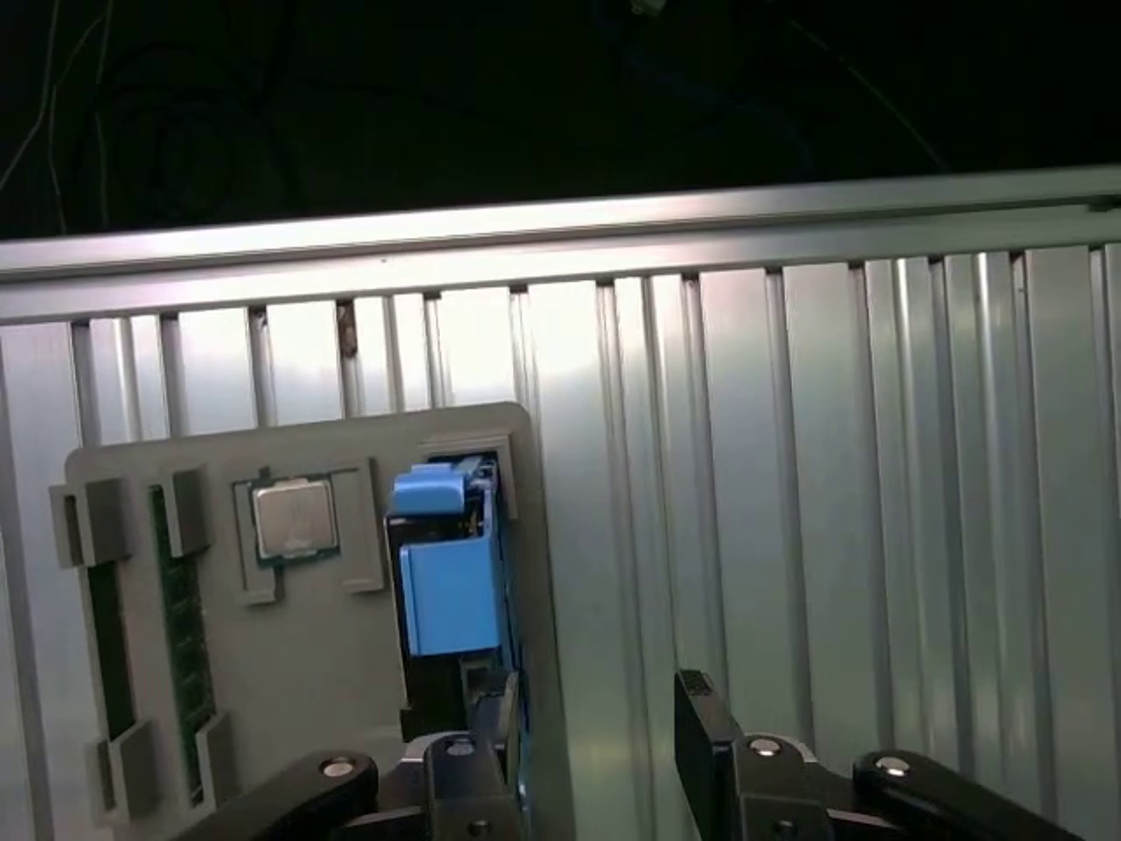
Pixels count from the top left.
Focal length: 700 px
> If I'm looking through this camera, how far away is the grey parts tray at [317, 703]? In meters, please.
It's 0.311 m away.
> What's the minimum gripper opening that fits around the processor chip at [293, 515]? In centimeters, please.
About 3.3 cm, judging by the image.
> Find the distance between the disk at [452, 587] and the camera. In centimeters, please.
Around 16.0 cm.
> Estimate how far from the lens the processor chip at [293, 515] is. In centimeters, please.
29.9 cm from the camera.
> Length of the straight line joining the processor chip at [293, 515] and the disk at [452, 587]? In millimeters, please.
About 166 mm, straight-line.
